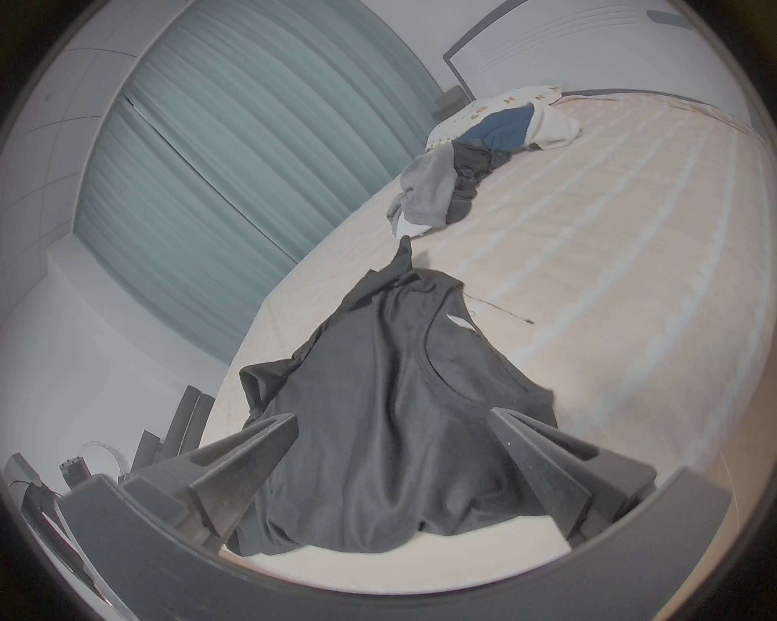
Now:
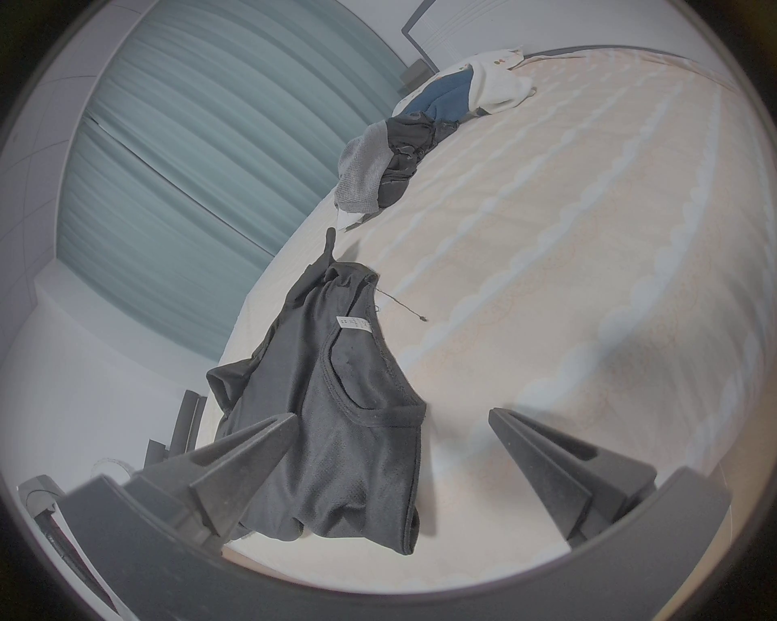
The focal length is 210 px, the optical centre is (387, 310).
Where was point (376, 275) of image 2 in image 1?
[462, 283]
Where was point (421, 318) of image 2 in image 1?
[526, 321]
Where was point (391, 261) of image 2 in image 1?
[476, 271]
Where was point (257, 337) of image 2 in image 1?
[295, 338]
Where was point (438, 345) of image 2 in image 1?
[550, 343]
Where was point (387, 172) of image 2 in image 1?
[454, 191]
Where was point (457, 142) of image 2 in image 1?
[516, 172]
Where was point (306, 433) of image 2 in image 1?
[403, 431]
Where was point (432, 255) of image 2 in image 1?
[523, 270]
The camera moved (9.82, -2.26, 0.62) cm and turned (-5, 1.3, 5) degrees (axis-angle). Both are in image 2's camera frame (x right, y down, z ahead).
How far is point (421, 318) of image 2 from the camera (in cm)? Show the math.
In image 1: (526, 321)
Lens distortion: too large to triangulate
Depth: about 17.0 cm
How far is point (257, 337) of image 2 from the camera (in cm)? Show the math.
In image 1: (295, 338)
Lens distortion: too large to triangulate
Depth: about 50.5 cm
